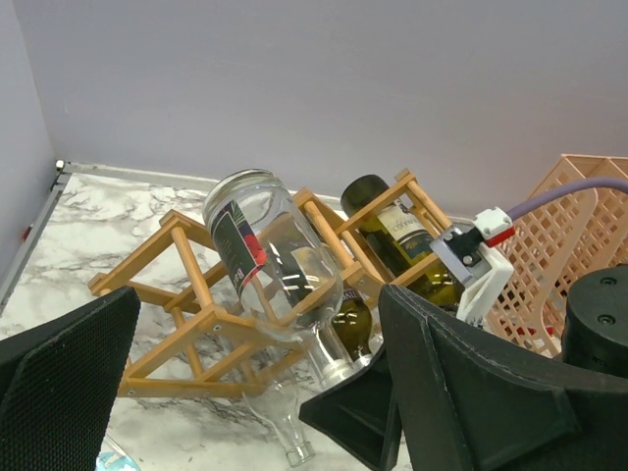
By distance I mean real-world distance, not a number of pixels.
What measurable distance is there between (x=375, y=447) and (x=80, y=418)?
21.7 centimetres

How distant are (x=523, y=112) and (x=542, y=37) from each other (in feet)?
0.41

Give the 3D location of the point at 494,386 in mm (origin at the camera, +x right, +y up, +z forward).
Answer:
(32, -27, 78)

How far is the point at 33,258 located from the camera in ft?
1.96

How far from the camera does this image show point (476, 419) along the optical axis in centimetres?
8.4

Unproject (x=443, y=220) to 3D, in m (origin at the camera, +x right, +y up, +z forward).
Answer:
(0.152, 0.018, 0.517)

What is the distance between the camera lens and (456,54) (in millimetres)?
662

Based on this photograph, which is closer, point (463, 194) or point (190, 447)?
point (190, 447)

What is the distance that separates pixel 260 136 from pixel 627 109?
621mm

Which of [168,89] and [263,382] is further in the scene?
[168,89]

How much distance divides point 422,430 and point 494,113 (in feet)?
2.41

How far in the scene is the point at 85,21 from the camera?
0.58 meters

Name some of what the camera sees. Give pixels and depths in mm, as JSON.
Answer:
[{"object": "bottle", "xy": [271, 250], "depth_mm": 371}, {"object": "rack", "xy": [192, 265], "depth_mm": 381}]

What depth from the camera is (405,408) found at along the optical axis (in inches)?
4.92

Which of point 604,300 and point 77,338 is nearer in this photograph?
point 77,338

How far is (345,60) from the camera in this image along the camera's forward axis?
0.66m

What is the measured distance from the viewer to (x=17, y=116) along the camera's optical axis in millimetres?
599

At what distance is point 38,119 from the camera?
0.67m
